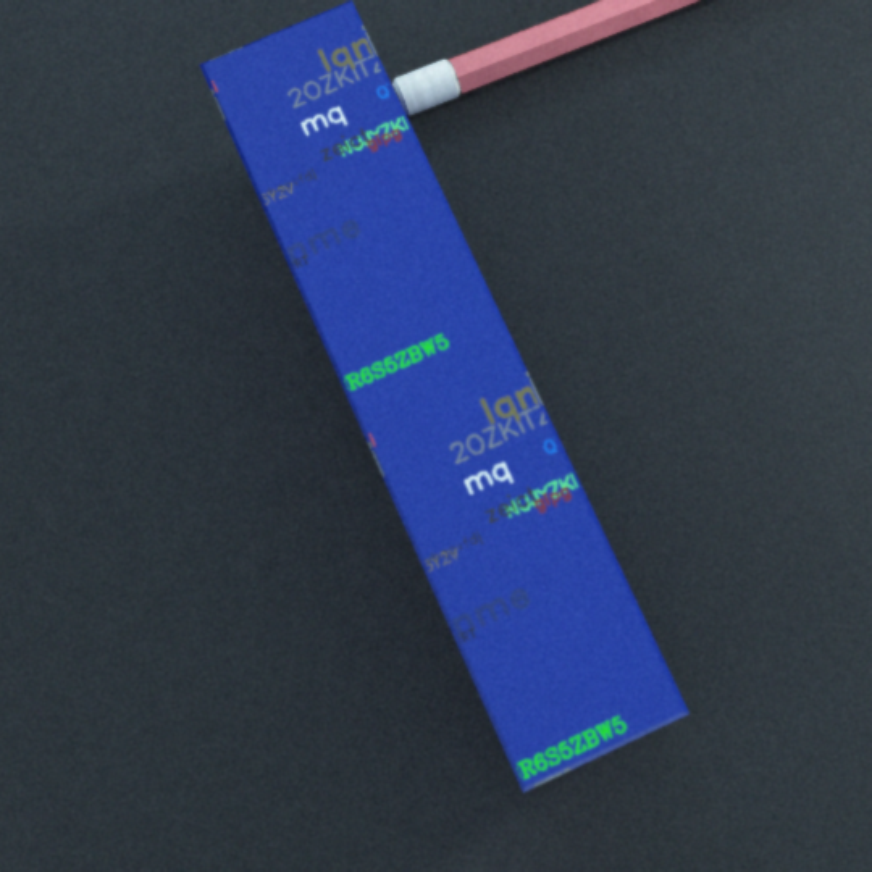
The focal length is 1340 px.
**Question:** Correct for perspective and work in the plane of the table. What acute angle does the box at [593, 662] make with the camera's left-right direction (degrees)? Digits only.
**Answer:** 66

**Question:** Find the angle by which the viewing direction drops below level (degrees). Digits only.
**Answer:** 78

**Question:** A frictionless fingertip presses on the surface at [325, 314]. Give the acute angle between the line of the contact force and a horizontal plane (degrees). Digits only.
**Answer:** 89

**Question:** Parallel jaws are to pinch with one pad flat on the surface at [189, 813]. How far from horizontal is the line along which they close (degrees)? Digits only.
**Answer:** 90

